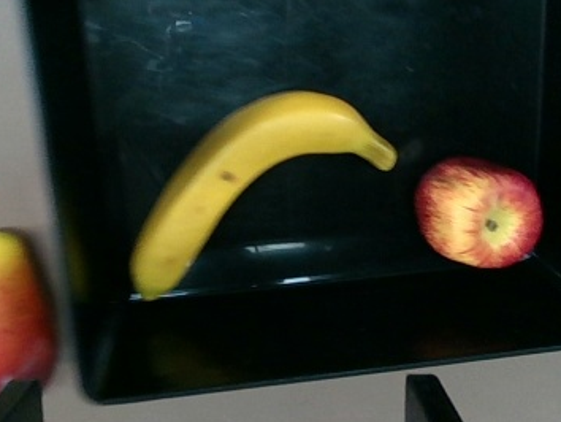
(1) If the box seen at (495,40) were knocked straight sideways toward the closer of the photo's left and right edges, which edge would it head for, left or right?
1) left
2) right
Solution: 2
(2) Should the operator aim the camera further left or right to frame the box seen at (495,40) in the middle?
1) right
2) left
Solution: 1
